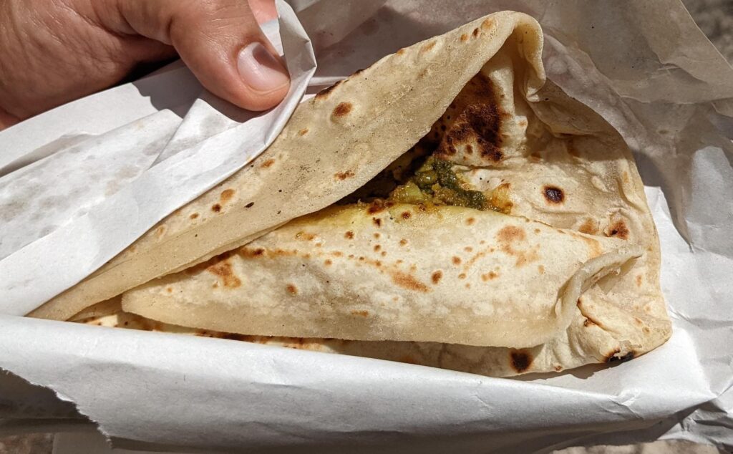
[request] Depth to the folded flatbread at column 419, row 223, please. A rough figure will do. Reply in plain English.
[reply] Measured from the camera, the folded flatbread at column 419, row 223 is 21 centimeters away.
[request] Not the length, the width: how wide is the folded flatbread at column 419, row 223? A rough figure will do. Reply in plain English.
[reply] The real width of the folded flatbread at column 419, row 223 is roughly 10 centimeters.
